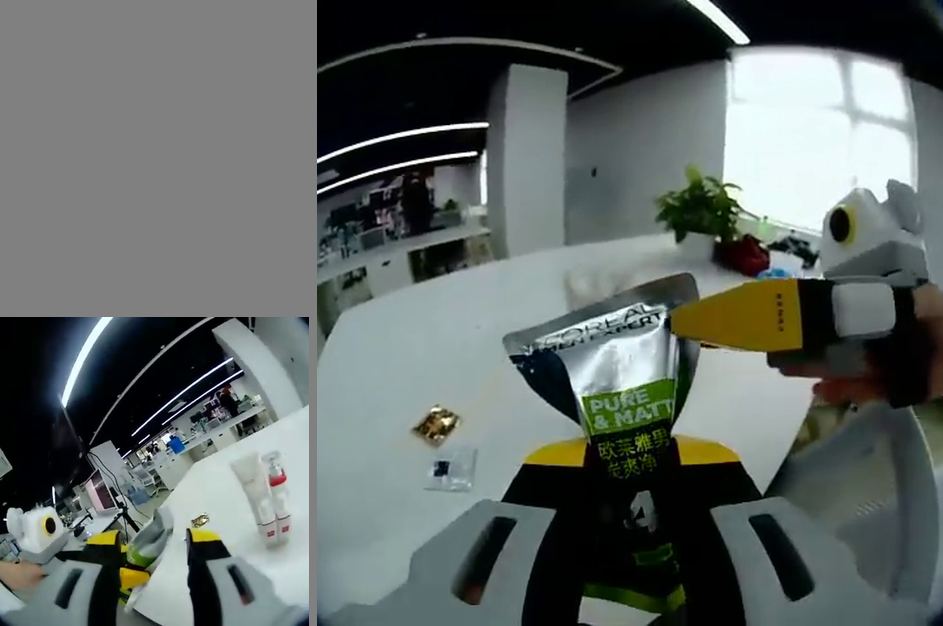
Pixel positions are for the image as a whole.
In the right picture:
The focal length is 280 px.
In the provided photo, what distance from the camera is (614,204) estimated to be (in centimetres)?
301.2

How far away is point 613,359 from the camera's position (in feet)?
0.398

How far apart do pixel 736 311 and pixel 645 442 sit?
64 mm

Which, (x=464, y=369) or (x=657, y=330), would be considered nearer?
(x=657, y=330)

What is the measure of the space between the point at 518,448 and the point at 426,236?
294.3 centimetres

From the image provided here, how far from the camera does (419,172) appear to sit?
3.670m

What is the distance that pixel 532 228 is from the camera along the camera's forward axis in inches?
105.24

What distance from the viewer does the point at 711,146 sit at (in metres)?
2.109

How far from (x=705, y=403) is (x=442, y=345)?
51.3 cm

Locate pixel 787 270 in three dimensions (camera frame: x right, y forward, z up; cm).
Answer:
(50.2, 77.5, 13.8)

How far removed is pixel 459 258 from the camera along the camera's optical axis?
2509 millimetres

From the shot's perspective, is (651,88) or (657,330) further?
(651,88)

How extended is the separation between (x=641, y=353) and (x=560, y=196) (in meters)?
3.046

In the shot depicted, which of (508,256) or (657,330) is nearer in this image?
(657,330)

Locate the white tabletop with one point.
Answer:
(375, 378)

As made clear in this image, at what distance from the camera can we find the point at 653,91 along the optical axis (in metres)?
2.231

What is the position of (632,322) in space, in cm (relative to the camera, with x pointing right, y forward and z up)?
(0.1, 13.4, -0.5)

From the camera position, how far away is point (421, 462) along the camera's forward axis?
0.763 ft

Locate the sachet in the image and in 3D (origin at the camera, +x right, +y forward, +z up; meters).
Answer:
(616, 378), at (-0.006, 0.114, -0.028)
